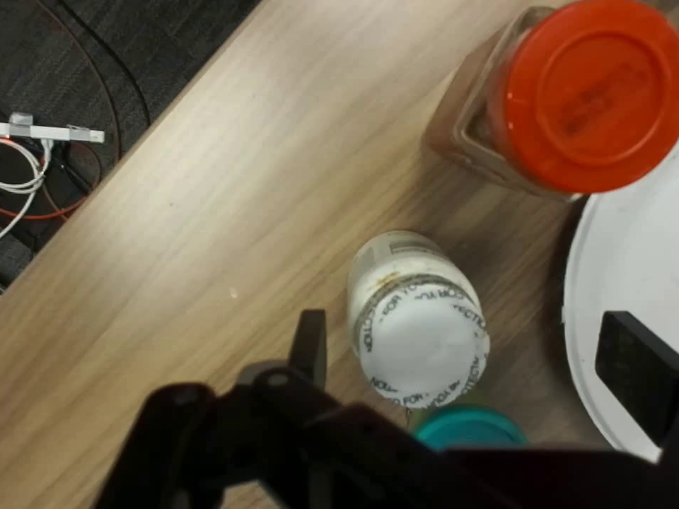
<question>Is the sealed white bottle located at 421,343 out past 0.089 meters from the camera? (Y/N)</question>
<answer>Y.</answer>
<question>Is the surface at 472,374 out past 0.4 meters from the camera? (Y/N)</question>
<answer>N.</answer>
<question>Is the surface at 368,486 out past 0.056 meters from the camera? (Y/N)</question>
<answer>Y.</answer>
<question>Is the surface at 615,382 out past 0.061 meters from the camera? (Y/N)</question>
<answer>Y.</answer>
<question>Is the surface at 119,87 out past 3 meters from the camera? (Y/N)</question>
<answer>N.</answer>
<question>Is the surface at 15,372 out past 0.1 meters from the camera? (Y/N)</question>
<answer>Y.</answer>
